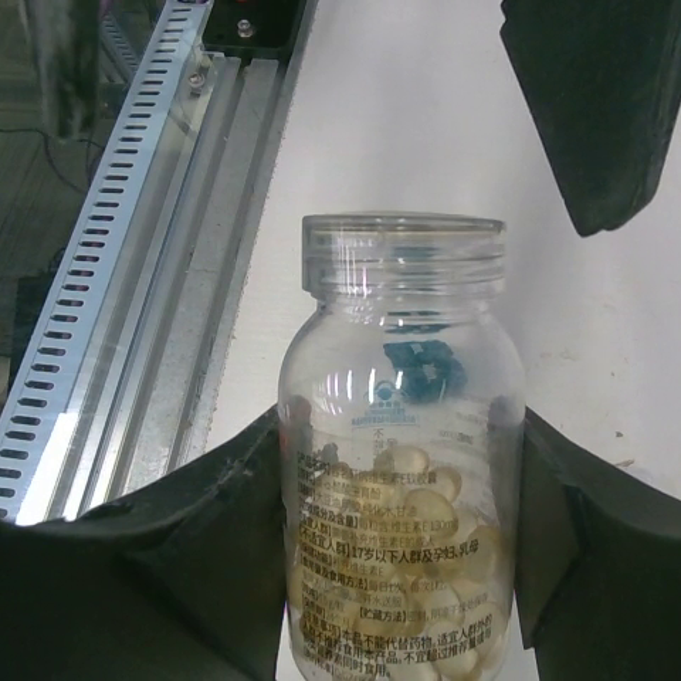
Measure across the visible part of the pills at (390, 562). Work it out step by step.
True span ≈ 4.2 cm
Edge pixels: (294, 562), (508, 562)
Span in the image = 508 − 294 = 214 px
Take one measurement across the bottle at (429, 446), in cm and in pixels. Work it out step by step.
True span ≈ 4.7 cm
Edge pixels: (281, 446), (521, 446)
Span in the image = 521 − 281 = 240 px
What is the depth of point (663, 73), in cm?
10.0
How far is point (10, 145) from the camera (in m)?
1.309
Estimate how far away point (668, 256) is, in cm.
34.7
